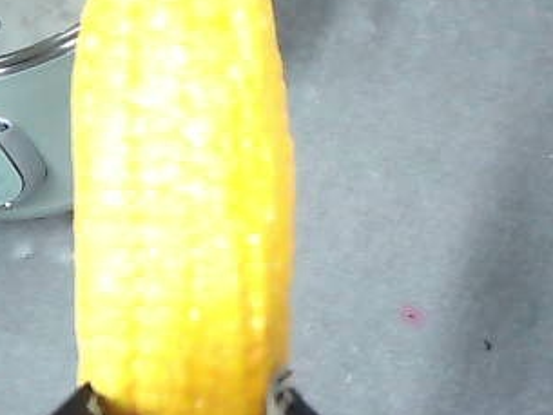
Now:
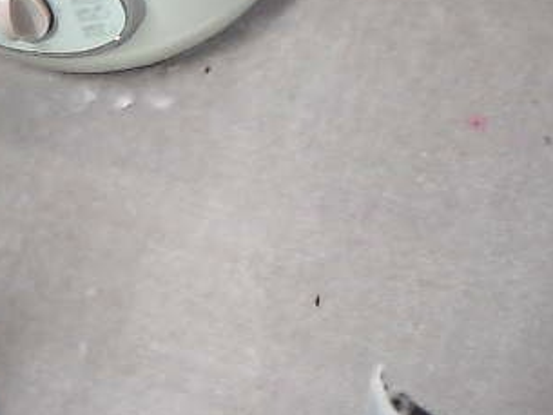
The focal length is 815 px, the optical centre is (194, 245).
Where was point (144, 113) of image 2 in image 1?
[44, 267]
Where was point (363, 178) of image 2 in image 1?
hidden
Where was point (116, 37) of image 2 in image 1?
[10, 202]
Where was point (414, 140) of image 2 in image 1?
[344, 330]
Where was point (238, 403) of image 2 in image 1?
out of view
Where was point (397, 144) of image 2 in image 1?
[326, 333]
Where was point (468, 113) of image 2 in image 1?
[404, 303]
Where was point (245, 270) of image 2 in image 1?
out of view
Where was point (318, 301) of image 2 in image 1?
out of view
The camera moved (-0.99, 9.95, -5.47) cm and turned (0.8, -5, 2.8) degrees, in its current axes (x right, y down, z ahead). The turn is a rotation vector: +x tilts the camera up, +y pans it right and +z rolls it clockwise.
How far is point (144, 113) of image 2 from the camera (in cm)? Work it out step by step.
Same point in image 1: (44, 267)
Lens distortion: small
With the camera's turn undone = (44, 267) rotated by (-0.8, 5, -2.8) degrees = (118, 284)
Parallax in y = 284 - 113 = 171 px
Pixels from centre = 284 - 245 = 39 px
Depth = (focal length × move down - pixels from centre × move ahead) / parallax = (815 × 9.95 - 39 × (-5.47)) / 171 = (8109.25 - (-213.33)) / 171 = 8322.58 / 171 = 48.7 cm
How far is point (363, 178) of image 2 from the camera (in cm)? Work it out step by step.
Same point in image 1: hidden, so can't triangulate
Depth by eye ≈ 43.8 cm
